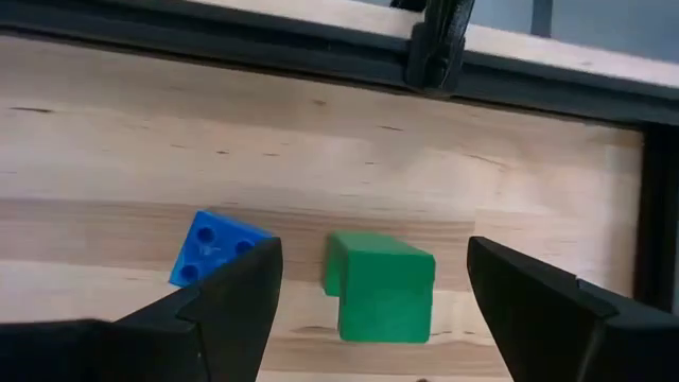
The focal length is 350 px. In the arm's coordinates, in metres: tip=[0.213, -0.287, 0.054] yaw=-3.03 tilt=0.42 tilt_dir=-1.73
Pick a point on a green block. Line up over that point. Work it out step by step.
Green block: at (379, 285)
Going straight down, the gripper lands at: (377, 249)
Error right in the picture ≈ 0.001 m
Error up in the picture ≈ -0.012 m
Picture right, in the arm's axes = (cos(yaw), sin(yaw)) = (cos(-3.03), sin(-3.03)) = (-0.994, -0.111)
Picture up, in the arm's axes = (-sin(yaw), cos(yaw)) = (0.111, -0.994)
Move = error right × picture right + error up × picture up = 0.001 × (-0.994, -0.111) + (-0.012) × (0.111, -0.994) = (-0.002, 0.012) m
Target = tip + move = (0.213, -0.287) + (-0.002, 0.012) = (0.211, -0.275) m
Length of the move = √((-0.002)² + 0.012²) = 0.012 m
Lined up to begin with (within 0.02 m)? 0.012 < 0.02, so yes
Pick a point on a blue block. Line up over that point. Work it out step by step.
Blue block: at (212, 247)
Going straight down, the gripper lands at: (377, 249)
Error right in the picture ≈ -0.061 m
Error up in the picture ≈ -0.003 m
Picture right, in the arm's axes = (cos(yaw), sin(yaw)) = (cos(-3.03), sin(-3.03)) = (-0.994, -0.111)
Picture up, in the arm's axes = (-sin(yaw), cos(yaw)) = (0.111, -0.994)
Move = error right × picture right + error up × picture up = -0.061 × (-0.994, -0.111) + (-0.003) × (0.111, -0.994) = (0.060, 0.010) m
Target = tip + move = (0.213, -0.287) + (0.060, 0.010) = (0.273, -0.277) m
Length of the move = √(0.060² + 0.010²) = 0.061 m
Lined up to begin with (within 0.02 m)? 0.061 ≥ 0.02, so no
